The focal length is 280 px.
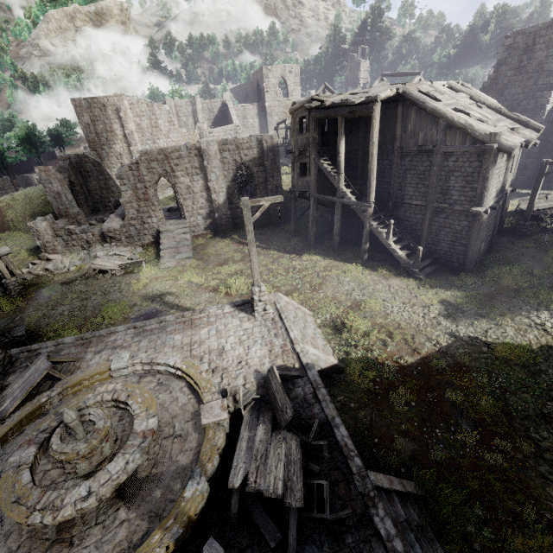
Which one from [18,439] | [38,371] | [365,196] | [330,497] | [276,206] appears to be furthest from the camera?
[276,206]

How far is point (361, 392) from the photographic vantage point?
970 centimetres

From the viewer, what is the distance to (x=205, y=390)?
7645mm

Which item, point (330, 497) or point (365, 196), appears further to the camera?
point (365, 196)

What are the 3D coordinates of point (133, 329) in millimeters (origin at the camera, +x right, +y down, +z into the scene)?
(-6033, 2242, 11664)

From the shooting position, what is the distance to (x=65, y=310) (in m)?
16.5

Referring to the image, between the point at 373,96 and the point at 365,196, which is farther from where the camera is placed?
the point at 365,196

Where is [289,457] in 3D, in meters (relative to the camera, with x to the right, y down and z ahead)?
(0.30, 3.99, 6.10)

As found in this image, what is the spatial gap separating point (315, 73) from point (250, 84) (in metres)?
20.6

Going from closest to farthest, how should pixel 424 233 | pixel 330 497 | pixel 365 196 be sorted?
pixel 330 497 → pixel 424 233 → pixel 365 196

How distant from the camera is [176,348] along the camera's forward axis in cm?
1037

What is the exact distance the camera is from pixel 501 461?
7398 mm

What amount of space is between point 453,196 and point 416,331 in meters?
8.00

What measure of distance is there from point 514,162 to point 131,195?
2626cm

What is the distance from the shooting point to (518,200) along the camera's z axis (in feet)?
68.8

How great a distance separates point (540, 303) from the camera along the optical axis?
1226cm

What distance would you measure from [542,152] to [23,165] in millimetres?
98569

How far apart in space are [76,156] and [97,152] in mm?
8644

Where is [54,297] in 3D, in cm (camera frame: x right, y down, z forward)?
(-1440, 138, 1797)

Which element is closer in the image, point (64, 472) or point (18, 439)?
point (64, 472)

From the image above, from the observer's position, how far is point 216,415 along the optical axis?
6.87m

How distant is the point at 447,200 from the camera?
49.8ft

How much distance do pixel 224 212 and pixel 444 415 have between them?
21.3 m
